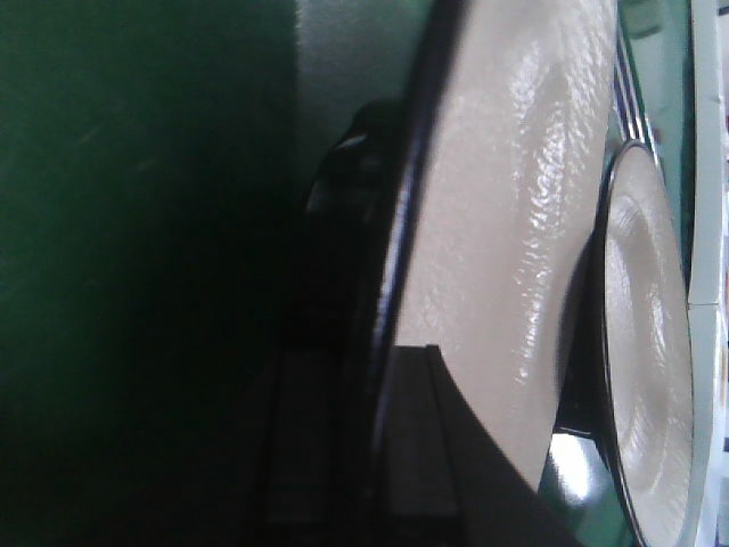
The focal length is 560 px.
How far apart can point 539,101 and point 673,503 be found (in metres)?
0.281

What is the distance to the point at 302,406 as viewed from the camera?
77 millimetres

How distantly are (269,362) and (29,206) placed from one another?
61mm

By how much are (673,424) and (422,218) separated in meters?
0.320

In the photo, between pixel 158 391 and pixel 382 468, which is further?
pixel 158 391

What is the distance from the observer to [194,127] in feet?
0.452

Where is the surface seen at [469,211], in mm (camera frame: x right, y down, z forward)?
(35, -11, 165)

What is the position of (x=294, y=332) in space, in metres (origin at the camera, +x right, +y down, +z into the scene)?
(-0.009, 0.014, 0.090)

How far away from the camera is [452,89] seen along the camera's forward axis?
0.140m

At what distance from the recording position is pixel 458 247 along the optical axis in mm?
165

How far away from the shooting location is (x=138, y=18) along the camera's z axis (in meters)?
0.126

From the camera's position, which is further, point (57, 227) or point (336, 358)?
point (57, 227)

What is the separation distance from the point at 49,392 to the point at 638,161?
0.308 metres

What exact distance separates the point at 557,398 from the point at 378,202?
213mm

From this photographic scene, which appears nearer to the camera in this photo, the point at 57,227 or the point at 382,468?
the point at 382,468

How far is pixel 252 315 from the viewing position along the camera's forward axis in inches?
6.05

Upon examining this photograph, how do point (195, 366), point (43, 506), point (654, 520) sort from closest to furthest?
point (43, 506) → point (195, 366) → point (654, 520)

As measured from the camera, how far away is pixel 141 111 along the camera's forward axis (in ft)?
0.419

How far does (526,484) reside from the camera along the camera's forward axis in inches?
2.71

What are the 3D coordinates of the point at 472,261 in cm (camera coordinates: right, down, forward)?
(3.7, 0.4, 17.5)

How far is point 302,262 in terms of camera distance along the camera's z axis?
0.372 feet

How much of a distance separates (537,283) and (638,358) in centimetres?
16.9

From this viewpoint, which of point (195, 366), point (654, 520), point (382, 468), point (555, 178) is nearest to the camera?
point (382, 468)
